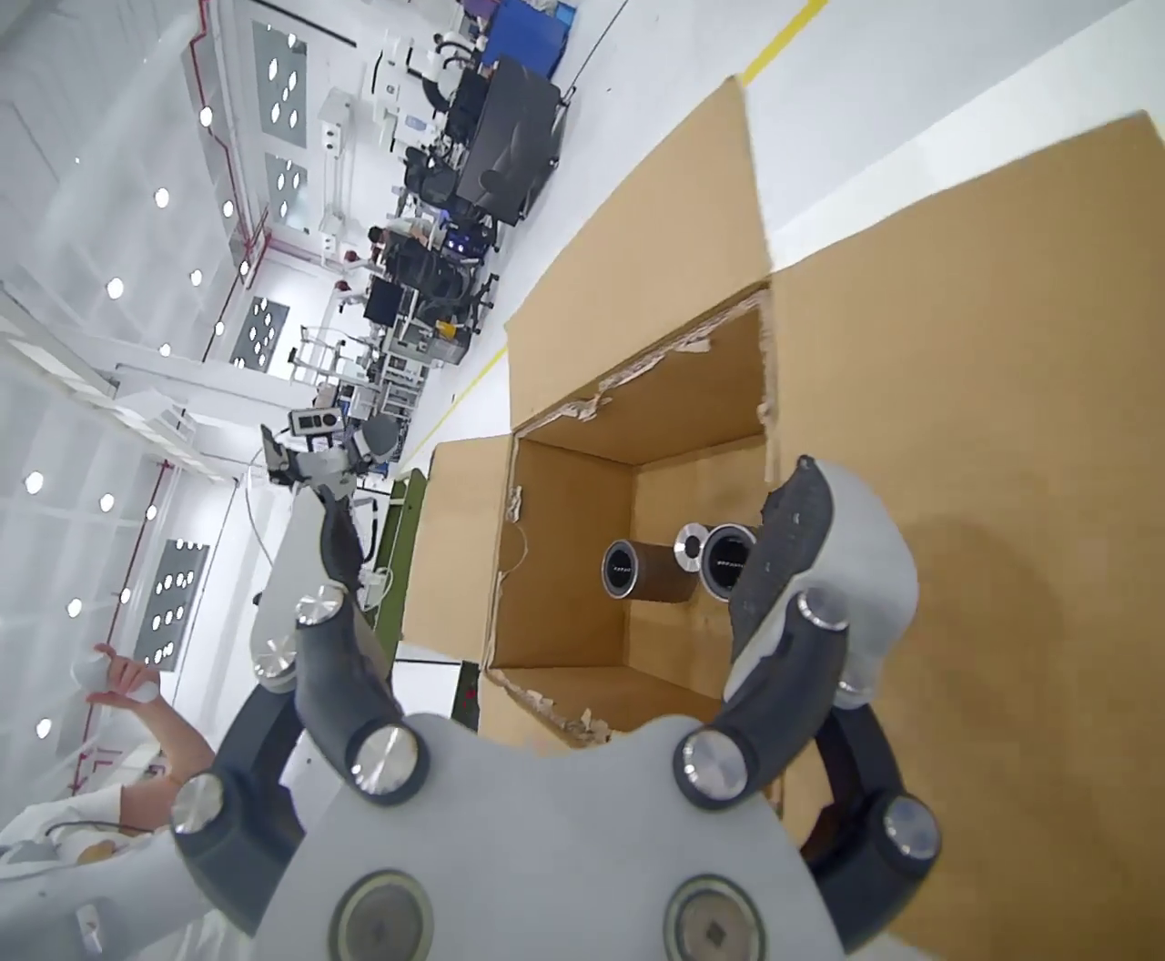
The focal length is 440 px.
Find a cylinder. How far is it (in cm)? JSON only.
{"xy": [637, 571], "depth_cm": 36.0}
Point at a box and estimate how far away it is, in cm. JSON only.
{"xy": [972, 351], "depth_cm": 11.4}
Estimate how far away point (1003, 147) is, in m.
0.234
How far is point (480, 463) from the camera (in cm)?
46.3
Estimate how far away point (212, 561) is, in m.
5.844
